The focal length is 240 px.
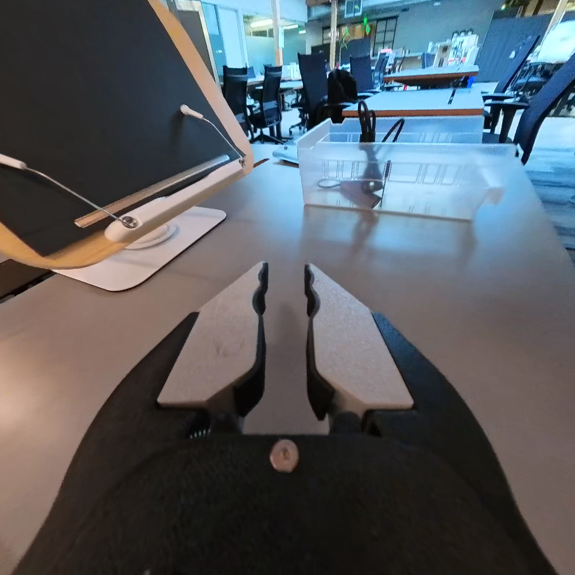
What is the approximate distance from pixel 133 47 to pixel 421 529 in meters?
0.433

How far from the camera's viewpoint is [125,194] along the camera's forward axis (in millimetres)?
233

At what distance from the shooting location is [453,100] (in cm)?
146.9

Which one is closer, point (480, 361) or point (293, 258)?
point (480, 361)

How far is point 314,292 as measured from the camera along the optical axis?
10.6 centimetres

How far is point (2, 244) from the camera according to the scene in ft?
0.557

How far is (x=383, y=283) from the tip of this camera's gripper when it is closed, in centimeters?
16.1

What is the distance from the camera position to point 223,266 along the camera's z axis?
1.036 ft

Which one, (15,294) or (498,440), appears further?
(15,294)

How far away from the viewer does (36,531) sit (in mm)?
137

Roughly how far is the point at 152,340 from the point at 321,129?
18.05 inches

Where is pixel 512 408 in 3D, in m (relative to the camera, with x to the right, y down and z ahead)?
(0.157, 0.084, 0.168)

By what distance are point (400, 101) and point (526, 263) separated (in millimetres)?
1842

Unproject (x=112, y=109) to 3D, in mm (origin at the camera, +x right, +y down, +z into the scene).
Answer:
(-174, -177, 240)

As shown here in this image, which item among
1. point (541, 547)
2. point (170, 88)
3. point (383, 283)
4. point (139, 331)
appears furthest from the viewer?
point (170, 88)

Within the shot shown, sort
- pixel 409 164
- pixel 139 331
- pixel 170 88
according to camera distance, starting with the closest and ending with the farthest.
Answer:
pixel 139 331, pixel 170 88, pixel 409 164

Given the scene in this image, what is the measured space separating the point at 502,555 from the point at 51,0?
437mm

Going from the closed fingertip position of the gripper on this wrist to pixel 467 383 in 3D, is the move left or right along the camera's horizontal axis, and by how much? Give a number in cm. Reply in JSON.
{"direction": "right", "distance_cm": 13.7}

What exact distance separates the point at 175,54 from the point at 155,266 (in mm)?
275

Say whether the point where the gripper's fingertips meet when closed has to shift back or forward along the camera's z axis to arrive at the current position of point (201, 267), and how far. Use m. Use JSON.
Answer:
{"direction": "forward", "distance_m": 0.165}

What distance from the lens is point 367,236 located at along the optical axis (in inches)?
13.67

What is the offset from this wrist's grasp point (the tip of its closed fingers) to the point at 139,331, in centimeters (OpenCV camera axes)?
(-14.8, 6.0, 9.0)

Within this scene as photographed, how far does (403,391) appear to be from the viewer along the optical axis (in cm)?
6.6

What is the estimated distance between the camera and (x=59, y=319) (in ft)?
0.859

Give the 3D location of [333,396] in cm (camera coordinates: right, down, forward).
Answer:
(1.3, 3.1, 6.8)

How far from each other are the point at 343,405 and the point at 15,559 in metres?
0.207
